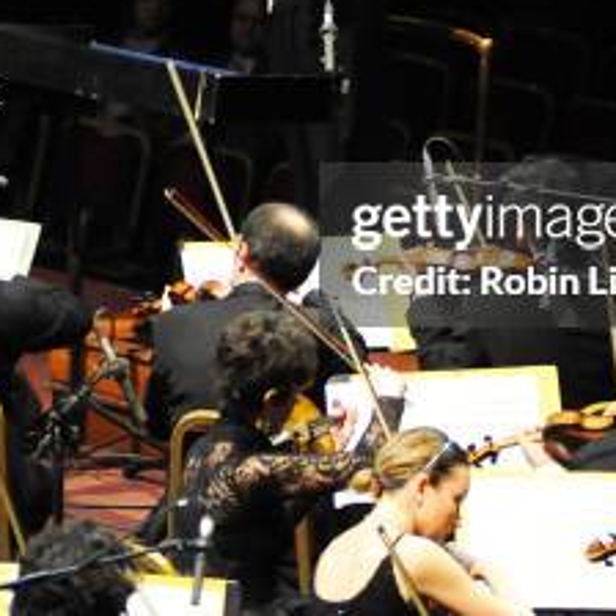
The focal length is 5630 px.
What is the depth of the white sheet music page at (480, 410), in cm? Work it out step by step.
Edge pixels: (403, 410), (562, 403)
Real size ≈ 36.7 cm
Apparent size = √((562 − 403)² + (410 − 403)²) = 159 px
Depth = focal length × real size / apparent size = 5630 × 36.7 / 159 = 1299.5 cm
